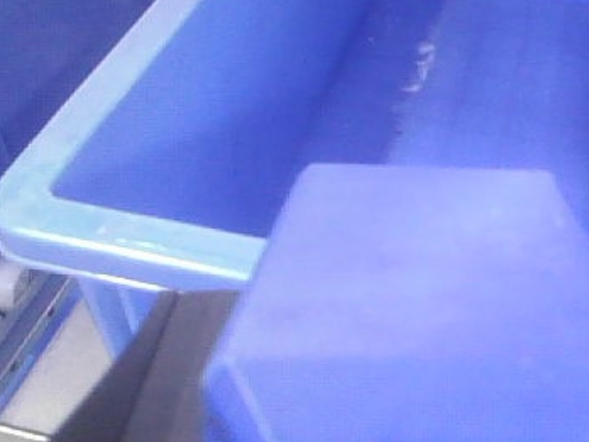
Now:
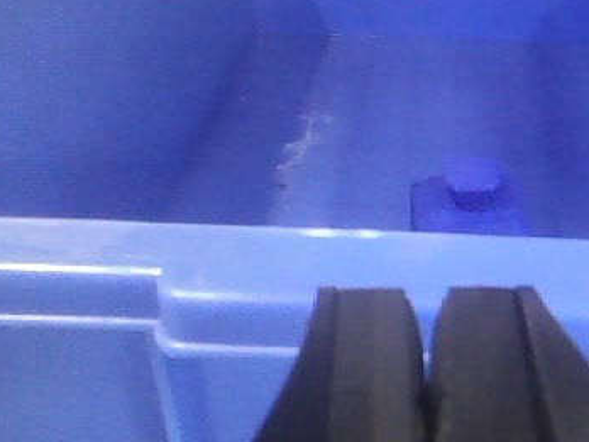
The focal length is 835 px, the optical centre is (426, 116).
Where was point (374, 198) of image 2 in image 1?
[475, 157]
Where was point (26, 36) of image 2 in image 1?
[219, 30]
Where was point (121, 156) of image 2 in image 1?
[275, 107]
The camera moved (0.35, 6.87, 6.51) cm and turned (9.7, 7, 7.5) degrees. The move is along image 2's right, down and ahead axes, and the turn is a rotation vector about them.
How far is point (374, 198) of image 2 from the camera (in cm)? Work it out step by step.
Match in image 1: (475, 157)
Lens distortion: small
Corrected for the turn = (475, 157) rotated by (-9.7, -7, -7.5) degrees = (387, 301)
Shift in y = 301 - 198 = 103 px
Pixels from centre = 301 - 116 = 185 px
Depth = (focal length * move down - pixels from centre * move ahead) / shift = (835 * 6.87 - 185 * 6.51) / 103 = (5736.45 - 1204.35) / 103 = 4532.1 / 103 = 44.0 cm
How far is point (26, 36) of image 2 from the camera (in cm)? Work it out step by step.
Match in image 1: (219, 30)
Lens distortion: small
Corrected for the turn = (219, 30) rotated by (-9.7, -7, -7.5) degrees = (106, 207)
Shift in y = 207 - 36 = 171 px
Pixels from centre = 207 - 116 = 91 px
Depth = (focal length * move down - pixels from centre * move ahead) / shift = (835 * 6.87 - 91 * 6.51) / 171 = (5736.45 - 592.41) / 171 = 5144.04 / 171 = 30.1 cm
